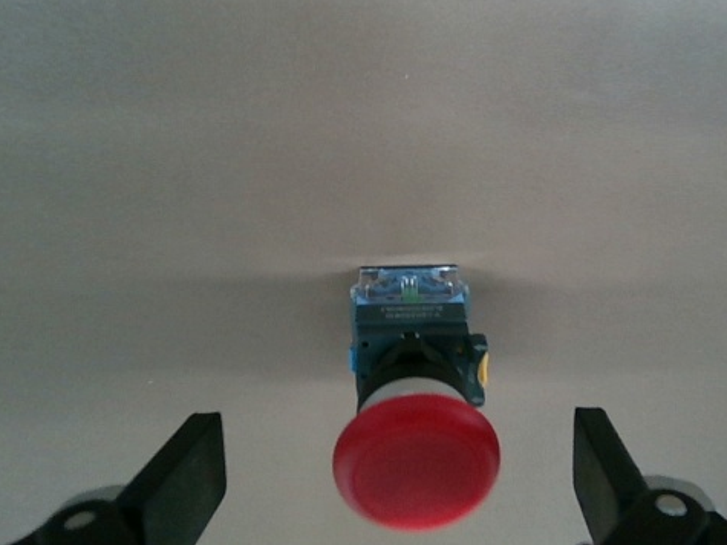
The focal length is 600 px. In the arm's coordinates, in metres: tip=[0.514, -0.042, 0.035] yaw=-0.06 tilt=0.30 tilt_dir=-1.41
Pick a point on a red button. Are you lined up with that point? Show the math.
Red button: at (415, 469)
Spot straight below the gripper: (402, 423)
Gap right in the picture ~ 0.003 m
Gap up in the picture ~ 0.015 m (as if seen from straight overhead; perspective puts the point's pixel below the landing spot)
Picture right, in the arm's axes = (cos(yaw), sin(yaw)) = (cos(-0.06), sin(-0.06)) = (0.998, -0.060)
Picture up, in the arm's axes = (-sin(yaw), cos(yaw)) = (0.060, 0.998)
Move = gap right * picture right + gap up * picture up = 0.003 * (0.998, -0.060) + 0.015 * (0.060, 0.998) = (0.004, 0.015) m
New position = tip + move = (0.514, -0.042) + (0.004, 0.015) = (0.518, -0.027) m
Length of the move = sqrt(0.004**2 + 0.015**2) = 0.016 m
Lined up (within 0.02 m)? 0.016 < 0.02, so yes
